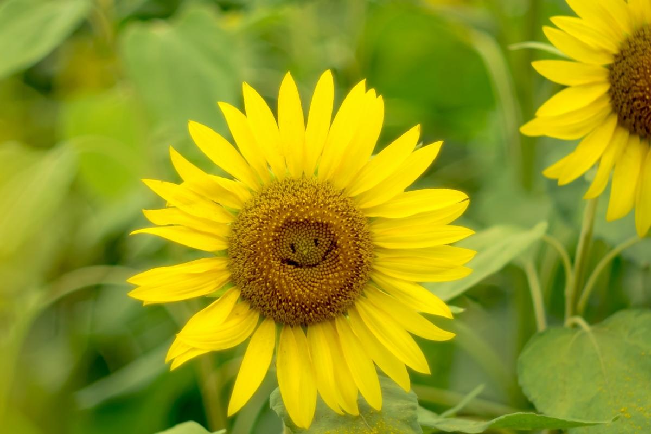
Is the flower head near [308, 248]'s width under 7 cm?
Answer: No.
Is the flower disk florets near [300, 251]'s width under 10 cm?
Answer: Yes.
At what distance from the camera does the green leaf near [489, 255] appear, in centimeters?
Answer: 62.0
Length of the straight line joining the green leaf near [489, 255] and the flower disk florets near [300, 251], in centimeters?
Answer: 11.7
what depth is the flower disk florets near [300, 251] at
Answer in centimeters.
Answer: 56.7
